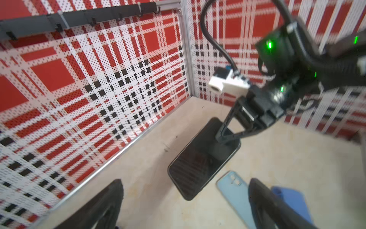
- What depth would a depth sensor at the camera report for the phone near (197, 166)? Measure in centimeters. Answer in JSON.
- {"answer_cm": 25.2}
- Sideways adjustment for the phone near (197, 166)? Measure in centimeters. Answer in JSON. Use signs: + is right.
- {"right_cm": 2.6}
